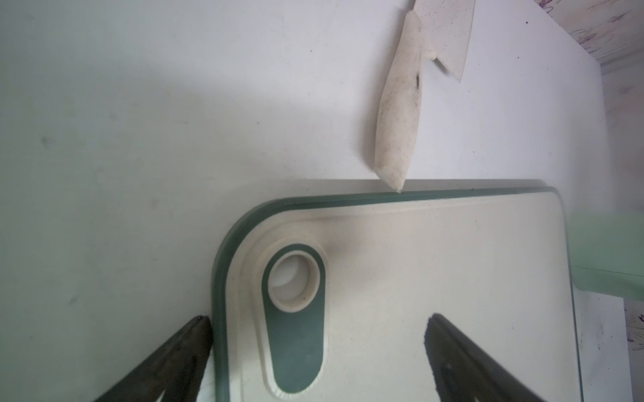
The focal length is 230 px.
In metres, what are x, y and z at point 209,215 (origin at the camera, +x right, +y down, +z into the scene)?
(-0.044, 0.007, 0.089)

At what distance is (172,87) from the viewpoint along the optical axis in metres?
0.087

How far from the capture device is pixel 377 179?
0.437 feet

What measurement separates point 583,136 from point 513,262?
0.267m

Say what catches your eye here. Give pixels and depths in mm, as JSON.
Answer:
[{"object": "board", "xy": [418, 278], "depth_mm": 144}, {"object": "knife", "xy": [396, 114], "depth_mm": 136}]

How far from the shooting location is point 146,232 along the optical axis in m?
0.080

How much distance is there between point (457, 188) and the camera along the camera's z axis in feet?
0.582

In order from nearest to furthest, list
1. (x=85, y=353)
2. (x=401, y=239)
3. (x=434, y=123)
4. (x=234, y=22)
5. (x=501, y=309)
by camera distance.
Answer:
1. (x=85, y=353)
2. (x=234, y=22)
3. (x=401, y=239)
4. (x=434, y=123)
5. (x=501, y=309)

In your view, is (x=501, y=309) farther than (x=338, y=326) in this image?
Yes

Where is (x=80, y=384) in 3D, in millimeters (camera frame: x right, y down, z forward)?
(-75, 55, 71)

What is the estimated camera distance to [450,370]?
8.0cm

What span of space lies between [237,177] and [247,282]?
4.2 centimetres

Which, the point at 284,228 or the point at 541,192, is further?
the point at 541,192

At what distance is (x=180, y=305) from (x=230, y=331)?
0.84 inches

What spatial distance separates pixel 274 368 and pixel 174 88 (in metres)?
0.114

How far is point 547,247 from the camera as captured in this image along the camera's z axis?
0.239 metres

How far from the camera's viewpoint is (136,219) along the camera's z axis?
3.12 inches

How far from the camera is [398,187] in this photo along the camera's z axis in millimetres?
132
